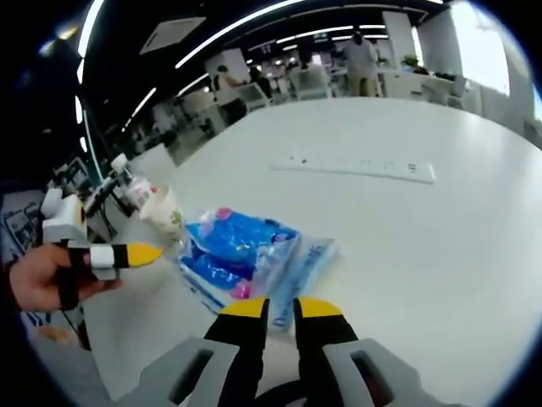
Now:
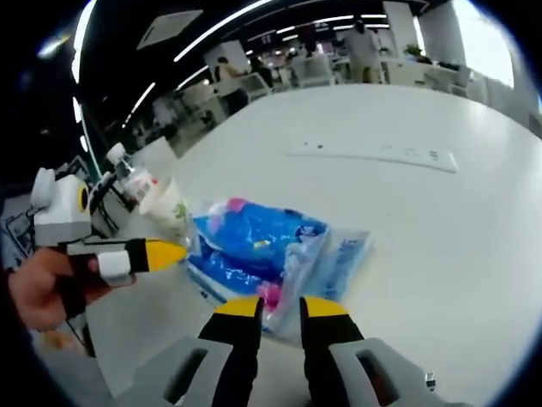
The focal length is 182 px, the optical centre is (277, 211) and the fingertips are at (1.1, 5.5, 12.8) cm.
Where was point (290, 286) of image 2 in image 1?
[261, 283]
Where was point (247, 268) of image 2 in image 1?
[228, 267]
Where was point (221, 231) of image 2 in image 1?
[210, 236]
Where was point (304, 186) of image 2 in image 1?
[286, 198]
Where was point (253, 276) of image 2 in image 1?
[233, 275]
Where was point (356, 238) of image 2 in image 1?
[322, 244]
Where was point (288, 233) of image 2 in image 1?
[265, 240]
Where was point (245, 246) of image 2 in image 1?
[228, 249]
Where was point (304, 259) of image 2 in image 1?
[273, 261]
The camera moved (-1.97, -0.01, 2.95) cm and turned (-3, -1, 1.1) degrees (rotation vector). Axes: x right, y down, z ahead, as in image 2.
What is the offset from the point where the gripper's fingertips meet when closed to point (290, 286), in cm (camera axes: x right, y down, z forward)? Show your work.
In image 1: (261, 283)
Lens distortion: small
Without the rotation = (261, 283) rotated by (3, 1, -1.1) degrees = (266, 272)
Disparity in x = 266 - 290 = -24 px
Pixels from centre = 266 - 277 = -11 px
Depth = (focal length * move right - pixels from centre * move ahead) / disparity = (182 * (-1.97) - (-11) * 2.95) / (-24) = (-358.54 - (-32.45)) / (-24) = -326.09 / (-24) = 13.6 cm
Right of the camera: about 1.1 cm
Down from the camera: about 6.0 cm
Offset = (right, down, depth) - fingertips = (1.1, 6.0, 13.6) - (1.1, 5.5, 12.8) = (0.0, 0.5, 0.8) cm
Would the fingertips close on that exact spot? maybe
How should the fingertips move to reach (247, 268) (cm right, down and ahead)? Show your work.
In image 1: (228, 267)
Lens distortion: too large to triangulate
Depth by eye: about 15.7 cm
Right of the camera: about -2.7 cm
Down from the camera: about 5.2 cm
Offset = (right, down, depth) - fingertips = (-2.7, 5.2, 15.7) - (1.1, 5.5, 12.8) = (-3.8, -0.3, 2.9) cm
Would the fingertips close on that exact spot? no
